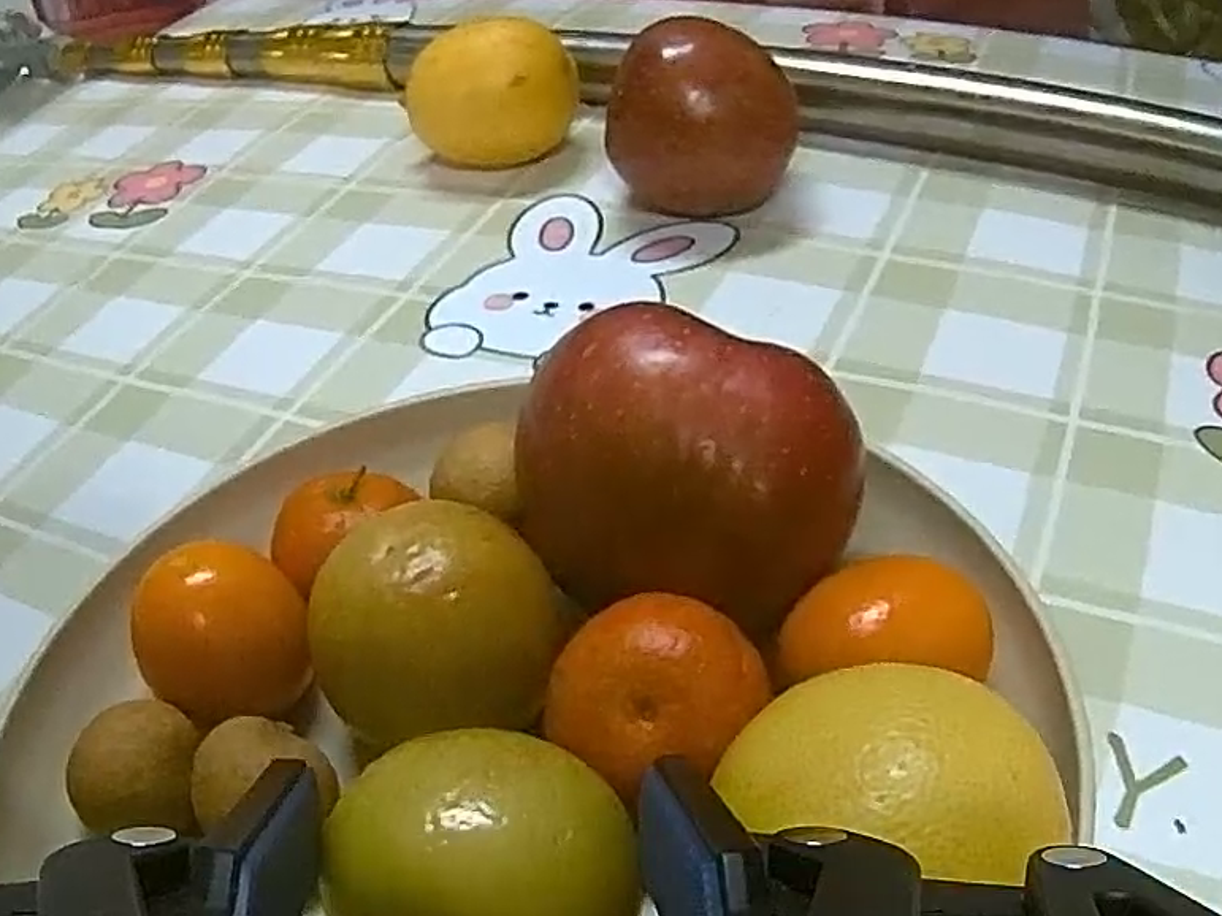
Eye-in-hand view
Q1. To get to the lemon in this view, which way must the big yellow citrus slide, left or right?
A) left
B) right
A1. A

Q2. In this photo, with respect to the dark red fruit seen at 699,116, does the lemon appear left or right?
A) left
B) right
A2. A

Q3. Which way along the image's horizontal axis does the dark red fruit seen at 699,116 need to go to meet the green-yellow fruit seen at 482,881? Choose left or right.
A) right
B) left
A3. B

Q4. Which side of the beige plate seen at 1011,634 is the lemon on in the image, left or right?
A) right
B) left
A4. B

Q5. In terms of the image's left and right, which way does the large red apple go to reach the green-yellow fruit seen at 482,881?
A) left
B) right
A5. A

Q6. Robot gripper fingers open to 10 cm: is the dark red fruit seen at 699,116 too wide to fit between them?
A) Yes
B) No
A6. B

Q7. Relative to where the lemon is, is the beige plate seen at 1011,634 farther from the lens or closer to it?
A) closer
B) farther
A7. A

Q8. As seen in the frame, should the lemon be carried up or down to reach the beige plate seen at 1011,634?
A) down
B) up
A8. A

